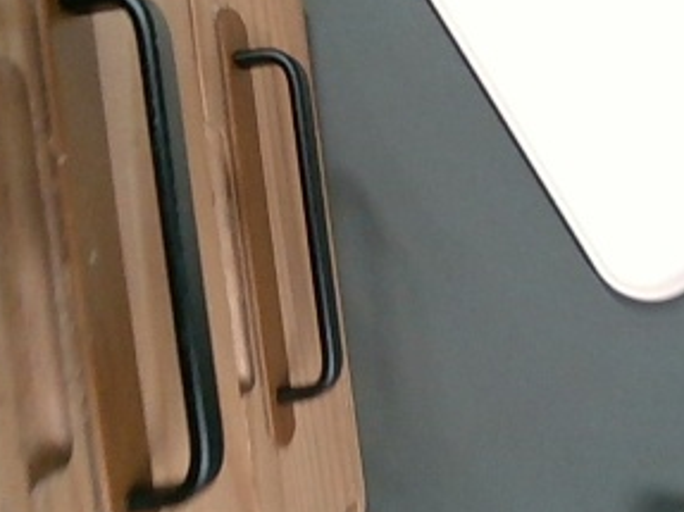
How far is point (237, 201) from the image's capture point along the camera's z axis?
0.414m

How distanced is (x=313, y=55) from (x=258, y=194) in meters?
0.167

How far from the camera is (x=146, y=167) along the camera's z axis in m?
0.329

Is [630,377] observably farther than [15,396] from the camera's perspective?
Yes

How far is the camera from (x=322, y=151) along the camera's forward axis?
1.860ft

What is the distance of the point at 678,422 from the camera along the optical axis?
52.0cm

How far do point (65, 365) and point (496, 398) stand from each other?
327 millimetres

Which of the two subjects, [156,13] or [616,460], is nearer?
[156,13]

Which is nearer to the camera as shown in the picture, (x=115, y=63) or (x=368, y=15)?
(x=115, y=63)

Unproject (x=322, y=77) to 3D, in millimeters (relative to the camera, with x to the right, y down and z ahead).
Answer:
(-10, -109, 564)

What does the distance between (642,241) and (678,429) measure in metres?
0.113

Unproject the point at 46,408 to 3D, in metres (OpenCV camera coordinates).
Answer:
(-0.080, 0.042, 0.266)

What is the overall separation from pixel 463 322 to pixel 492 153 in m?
0.103

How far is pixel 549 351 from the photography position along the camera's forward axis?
0.538 metres

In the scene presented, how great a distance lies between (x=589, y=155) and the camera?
1.711ft

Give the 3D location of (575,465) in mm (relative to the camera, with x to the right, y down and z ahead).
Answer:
(140, 126, 538)

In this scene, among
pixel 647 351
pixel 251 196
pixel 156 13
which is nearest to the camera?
pixel 156 13

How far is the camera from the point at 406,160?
55.4 cm

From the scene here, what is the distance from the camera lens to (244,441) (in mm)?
394

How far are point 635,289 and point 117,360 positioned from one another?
1.066 feet

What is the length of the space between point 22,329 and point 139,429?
2.43 inches

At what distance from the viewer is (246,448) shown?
0.396 meters

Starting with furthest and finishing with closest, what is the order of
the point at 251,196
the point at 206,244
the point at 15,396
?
1. the point at 251,196
2. the point at 206,244
3. the point at 15,396
